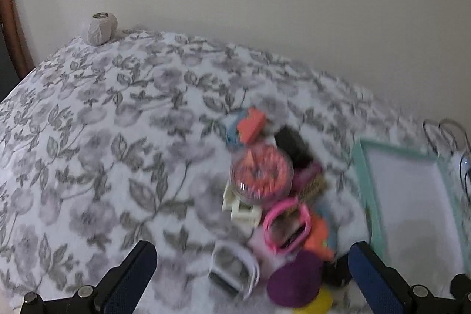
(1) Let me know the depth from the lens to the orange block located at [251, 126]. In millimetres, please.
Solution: Around 330 mm.
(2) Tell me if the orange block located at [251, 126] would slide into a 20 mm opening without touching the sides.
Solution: No.
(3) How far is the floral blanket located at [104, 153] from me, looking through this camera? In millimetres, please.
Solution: Around 291 mm.
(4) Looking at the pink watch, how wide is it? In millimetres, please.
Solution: Around 64 mm.
